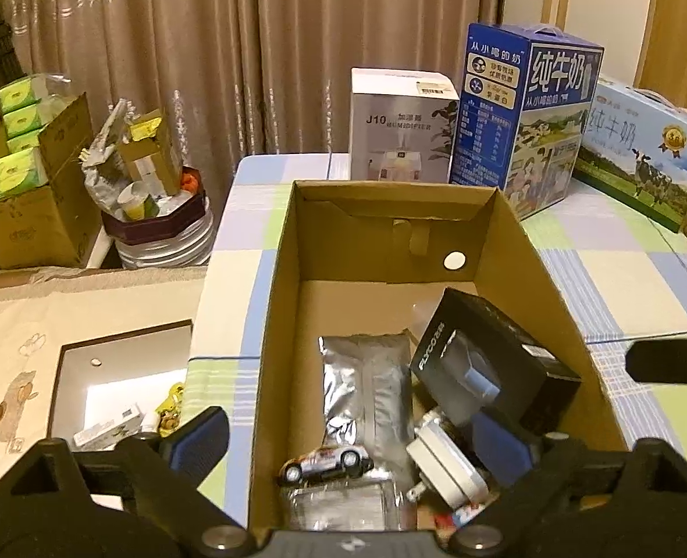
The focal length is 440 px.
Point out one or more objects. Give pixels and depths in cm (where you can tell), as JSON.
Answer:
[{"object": "cardboard box", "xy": [277, 312]}, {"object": "foil pouch", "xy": [365, 382], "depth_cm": 33.0}, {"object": "toy car", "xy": [327, 461], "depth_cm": 26.2}, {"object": "black FLYCO box", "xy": [487, 367], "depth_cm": 28.5}]

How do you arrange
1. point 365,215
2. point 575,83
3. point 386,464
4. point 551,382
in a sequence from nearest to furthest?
point 551,382, point 386,464, point 365,215, point 575,83

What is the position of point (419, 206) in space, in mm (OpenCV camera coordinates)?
(77, -75, 434)

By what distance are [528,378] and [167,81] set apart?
63.48 inches

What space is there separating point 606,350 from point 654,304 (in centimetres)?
14.7

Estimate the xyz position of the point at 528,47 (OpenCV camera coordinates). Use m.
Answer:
(0.205, -0.264, 0.406)

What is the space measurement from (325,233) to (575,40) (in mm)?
442

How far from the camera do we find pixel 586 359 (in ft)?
0.829

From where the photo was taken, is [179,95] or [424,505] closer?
[424,505]

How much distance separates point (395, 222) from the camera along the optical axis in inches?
17.53

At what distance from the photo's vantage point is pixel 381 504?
0.260 meters

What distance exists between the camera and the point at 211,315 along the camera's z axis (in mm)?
458

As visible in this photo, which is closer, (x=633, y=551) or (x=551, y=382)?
(x=633, y=551)

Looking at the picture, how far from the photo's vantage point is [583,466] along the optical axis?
0.248 ft

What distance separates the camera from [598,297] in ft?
1.612

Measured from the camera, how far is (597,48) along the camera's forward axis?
48.9 cm

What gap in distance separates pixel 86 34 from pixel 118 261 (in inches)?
37.03

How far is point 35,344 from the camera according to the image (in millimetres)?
762
